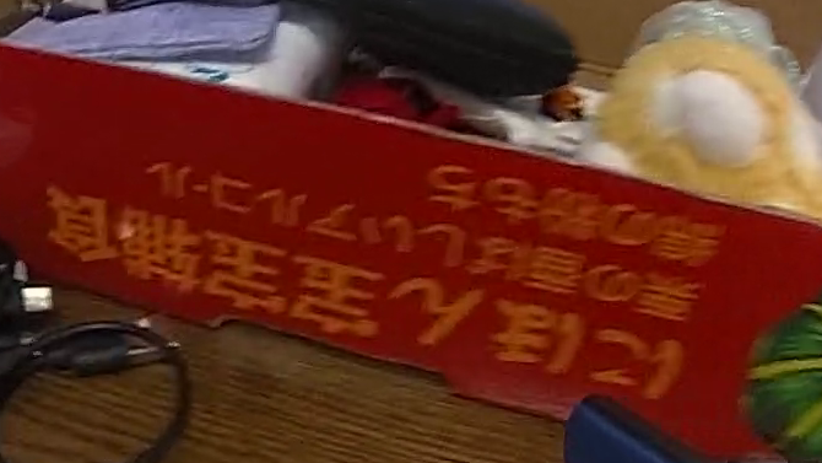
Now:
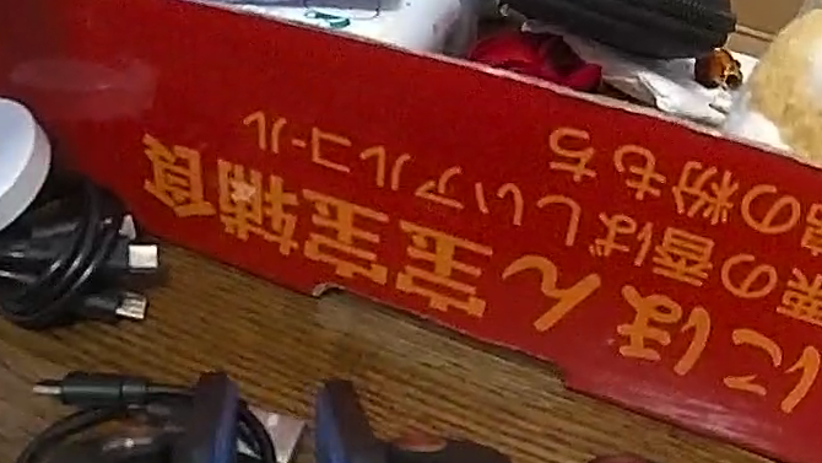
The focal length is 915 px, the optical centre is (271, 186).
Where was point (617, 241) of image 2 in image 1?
[494, 260]
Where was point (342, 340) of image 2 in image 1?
[243, 365]
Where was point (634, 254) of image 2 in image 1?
[509, 271]
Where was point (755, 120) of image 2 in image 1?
[603, 149]
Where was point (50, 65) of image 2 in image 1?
out of view
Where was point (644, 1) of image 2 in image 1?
[498, 47]
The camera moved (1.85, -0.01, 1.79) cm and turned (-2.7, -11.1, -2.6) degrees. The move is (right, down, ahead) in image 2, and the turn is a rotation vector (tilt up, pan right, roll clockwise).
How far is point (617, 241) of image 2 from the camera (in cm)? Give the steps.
In image 1: (494, 260)
Lens distortion: too large to triangulate
Depth by eye ≈ 15.7 cm
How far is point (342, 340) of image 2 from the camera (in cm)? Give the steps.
In image 1: (243, 365)
Lens distortion: small
With the camera's turn undone = (243, 365) rotated by (2.7, 11.1, 2.6) degrees = (414, 325)
Disparity in x = 414 - 342 = 72 px
Pixels from centre = 414 - 271 = 143 px
Depth = (focal length · move right - pixels from centre · move ahead) / disparity = (915 · 1.85 - 143 · 1.79) / 72 = (1692.75 - 255.97) / 72 = 1436.78 / 72 = 20.0 cm
